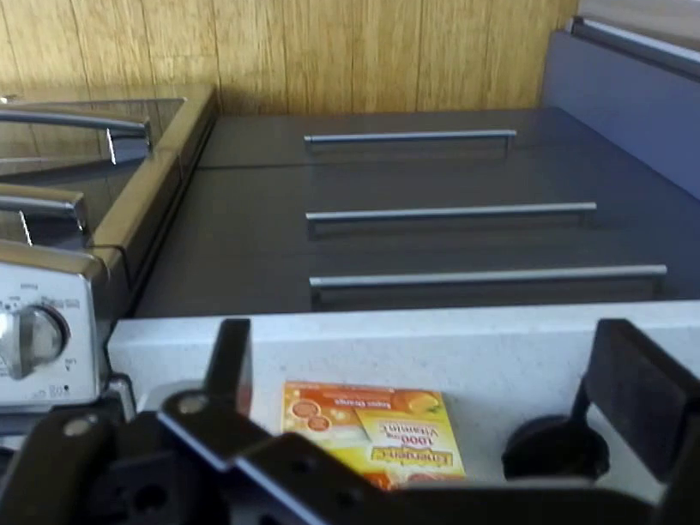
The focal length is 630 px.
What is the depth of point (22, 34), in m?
1.234
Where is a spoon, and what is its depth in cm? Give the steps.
Location: (555, 447)
Opposite edges: (502, 466), (593, 429)
Apparent size = √((593 - 502)² + (466 - 429)²) = 98 px
Physical size ≈ 8.4 cm
Depth = focal length × physical size / apparent size = 630 × 8.4 / 98 = 54.0 cm
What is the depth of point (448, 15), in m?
1.240
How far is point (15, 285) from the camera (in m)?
0.491
